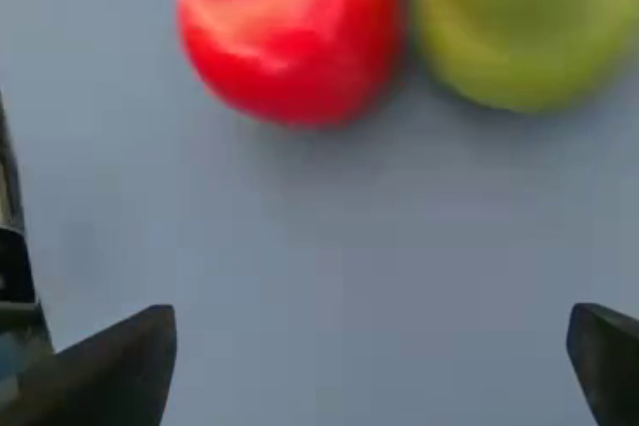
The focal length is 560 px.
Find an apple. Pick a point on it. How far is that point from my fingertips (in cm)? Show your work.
Where the fingertips would meet: at (371, 323), depth ≈ 10.9 cm
Apple: at (290, 9), depth ≈ 17.7 cm
Ahead = object depth − fingertip depth = 17.7 − 10.9 = 6.8 cm
Right of the fingertips ≈ -1.9 cm
Down from the fingertips ≈ -8.8 cm
Total distance = √(ahead² + right² + down²) = √(6.8² + (-1.9)² + (-8.8)²) = 11.3 cm
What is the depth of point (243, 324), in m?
0.220
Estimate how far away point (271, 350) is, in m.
0.213
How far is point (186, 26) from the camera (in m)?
0.188
